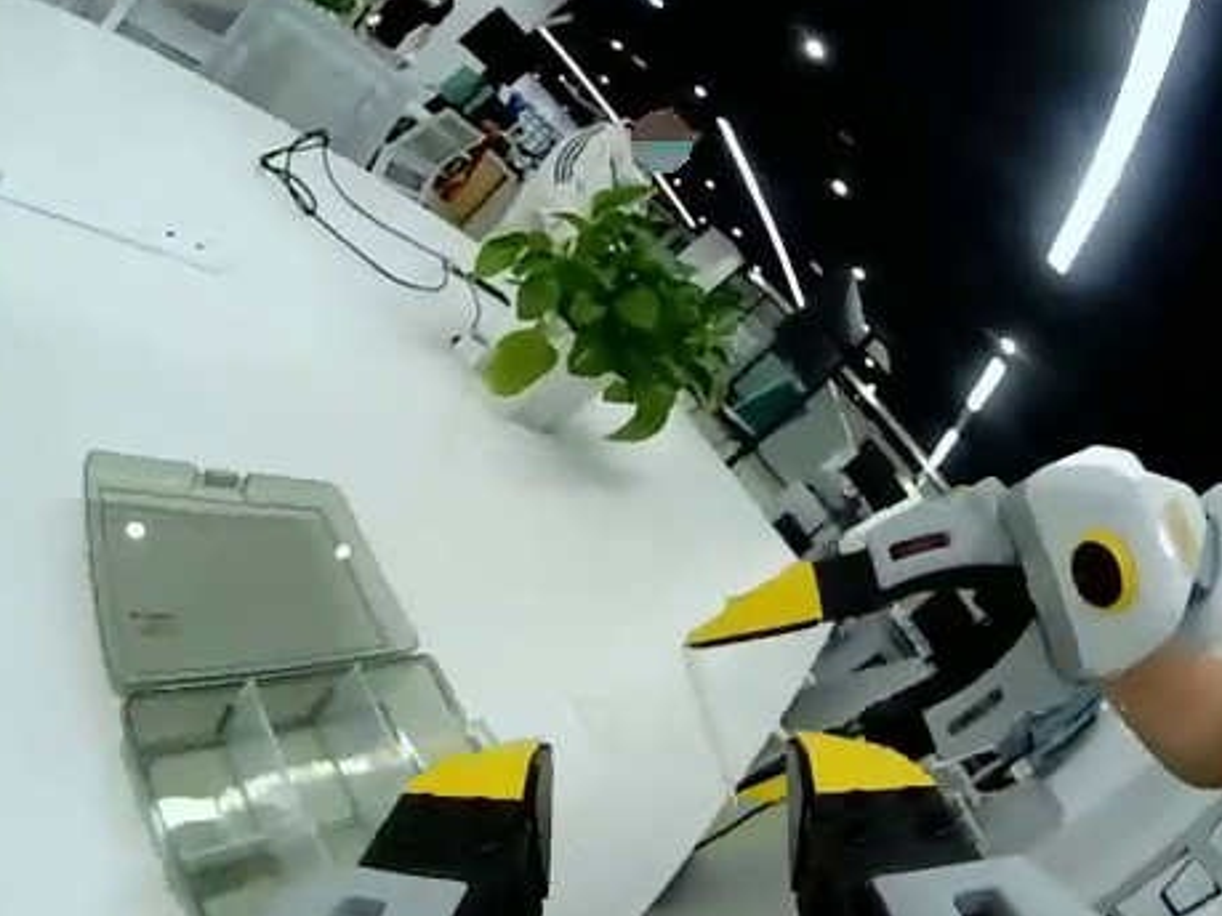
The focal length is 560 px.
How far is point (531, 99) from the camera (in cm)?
427.2
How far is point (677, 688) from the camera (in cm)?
54.3
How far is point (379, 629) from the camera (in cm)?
25.6
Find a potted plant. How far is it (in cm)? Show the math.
Pixel: (608, 310)
Edges: (485, 375), (696, 285)
Size in pixels = √((696 - 485)² + (375 - 285)²) = 229 px
True size ≈ 27.3 cm
Distance from the camera = focal length × true size / size in pixels = 560 × 27.3 / 229 = 66.8 cm
